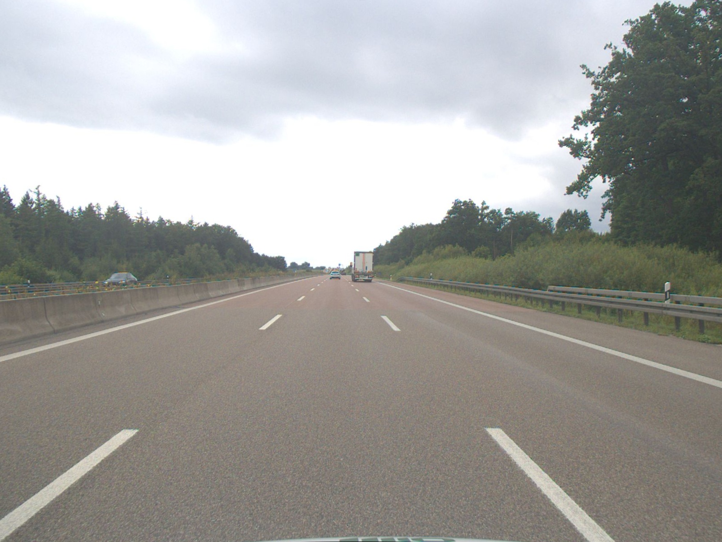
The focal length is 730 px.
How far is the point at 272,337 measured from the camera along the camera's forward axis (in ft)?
54.5

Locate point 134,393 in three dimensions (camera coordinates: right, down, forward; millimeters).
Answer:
(-2830, 1452, 9102)

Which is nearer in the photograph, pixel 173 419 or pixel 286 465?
pixel 286 465

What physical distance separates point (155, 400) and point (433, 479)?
431 cm

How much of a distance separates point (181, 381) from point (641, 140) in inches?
1927

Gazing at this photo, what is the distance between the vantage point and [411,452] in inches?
246

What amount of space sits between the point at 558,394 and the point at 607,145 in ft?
173

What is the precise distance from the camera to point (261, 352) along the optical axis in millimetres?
13681

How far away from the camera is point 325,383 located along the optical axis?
10.0m

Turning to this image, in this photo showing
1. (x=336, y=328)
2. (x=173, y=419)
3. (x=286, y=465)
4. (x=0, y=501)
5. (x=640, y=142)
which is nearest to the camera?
(x=0, y=501)

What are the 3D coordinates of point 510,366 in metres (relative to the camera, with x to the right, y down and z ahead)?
(2.42, 1.49, 11.87)

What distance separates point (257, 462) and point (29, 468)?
1755 millimetres

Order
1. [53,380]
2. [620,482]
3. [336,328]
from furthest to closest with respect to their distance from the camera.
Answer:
[336,328] → [53,380] → [620,482]

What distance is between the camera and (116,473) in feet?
18.1

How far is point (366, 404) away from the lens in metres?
8.50

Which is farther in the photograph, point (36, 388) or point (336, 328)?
point (336, 328)

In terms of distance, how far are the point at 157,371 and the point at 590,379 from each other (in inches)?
252

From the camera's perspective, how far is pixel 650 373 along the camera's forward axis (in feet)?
36.9

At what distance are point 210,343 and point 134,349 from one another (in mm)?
1775

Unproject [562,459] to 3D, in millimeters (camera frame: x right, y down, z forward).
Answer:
(1675, 1494, 6082)

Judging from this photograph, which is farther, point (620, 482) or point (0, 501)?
point (620, 482)

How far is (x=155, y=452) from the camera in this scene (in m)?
6.25

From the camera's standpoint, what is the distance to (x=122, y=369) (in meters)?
11.2
